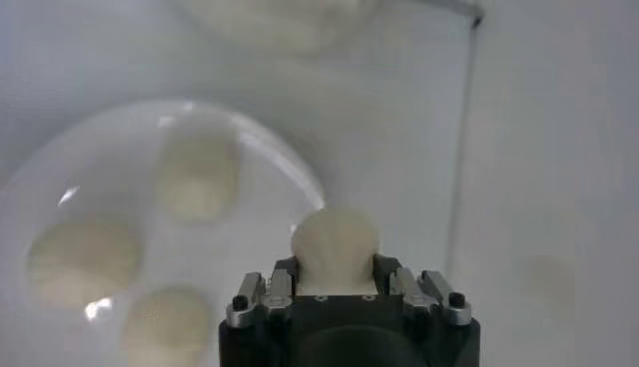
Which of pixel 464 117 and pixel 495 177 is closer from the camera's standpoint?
pixel 495 177

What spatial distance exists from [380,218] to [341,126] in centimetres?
12.9

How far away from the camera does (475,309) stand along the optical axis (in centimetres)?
42.2

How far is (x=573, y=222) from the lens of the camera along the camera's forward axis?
343 millimetres

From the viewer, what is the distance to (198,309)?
1.098 feet

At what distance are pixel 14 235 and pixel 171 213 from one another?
0.400 feet

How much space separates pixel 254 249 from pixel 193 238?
0.064 m

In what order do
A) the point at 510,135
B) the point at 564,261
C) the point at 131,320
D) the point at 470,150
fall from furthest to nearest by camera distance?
the point at 470,150 > the point at 510,135 > the point at 564,261 > the point at 131,320

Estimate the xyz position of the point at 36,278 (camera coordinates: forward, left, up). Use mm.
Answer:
(284, 249, -78)

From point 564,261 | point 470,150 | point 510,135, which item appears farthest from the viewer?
point 470,150

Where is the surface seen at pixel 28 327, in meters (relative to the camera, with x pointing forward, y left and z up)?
(0.281, 0.253, -0.119)

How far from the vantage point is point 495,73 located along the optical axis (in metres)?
0.459

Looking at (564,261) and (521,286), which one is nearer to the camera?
(564,261)

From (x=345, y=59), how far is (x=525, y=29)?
244mm

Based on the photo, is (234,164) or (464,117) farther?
(464,117)

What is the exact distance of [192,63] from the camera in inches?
13.64

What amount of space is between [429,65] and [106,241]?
44.7cm

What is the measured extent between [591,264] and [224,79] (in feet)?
1.389

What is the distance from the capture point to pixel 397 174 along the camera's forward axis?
43.8 centimetres

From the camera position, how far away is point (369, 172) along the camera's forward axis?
0.423 m

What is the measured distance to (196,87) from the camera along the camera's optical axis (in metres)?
0.347

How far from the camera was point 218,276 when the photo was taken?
0.347m

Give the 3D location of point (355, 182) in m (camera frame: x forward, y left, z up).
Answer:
(0.415, -0.043, 0.010)
